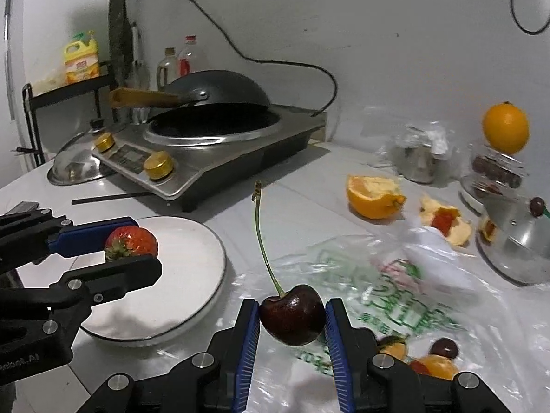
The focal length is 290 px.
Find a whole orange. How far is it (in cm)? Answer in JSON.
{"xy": [505, 123], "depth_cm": 35.5}
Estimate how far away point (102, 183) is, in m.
0.484
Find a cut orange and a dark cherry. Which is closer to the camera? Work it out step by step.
Cut orange: pixel (374, 196), depth ≈ 38.2 cm
Dark cherry: pixel (294, 318), depth ≈ 11.1 cm
Comparison: 11.1 < 38.2
Answer: dark cherry
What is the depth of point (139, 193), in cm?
44.3
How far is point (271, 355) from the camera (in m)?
0.231
